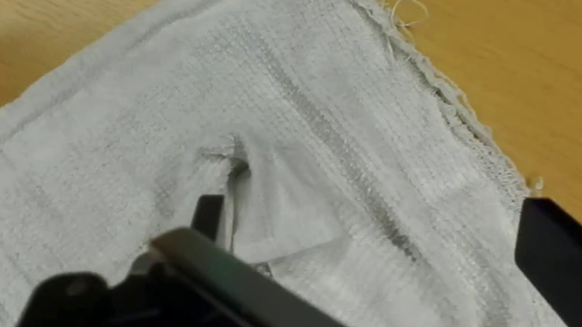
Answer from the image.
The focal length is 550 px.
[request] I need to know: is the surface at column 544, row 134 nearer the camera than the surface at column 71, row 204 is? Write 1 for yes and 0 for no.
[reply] 0
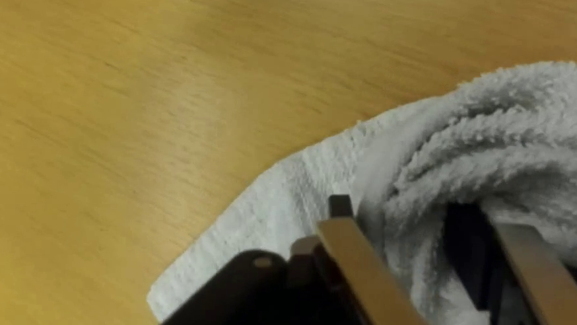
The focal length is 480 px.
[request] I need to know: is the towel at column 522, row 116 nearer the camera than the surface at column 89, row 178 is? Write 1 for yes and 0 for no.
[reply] 1
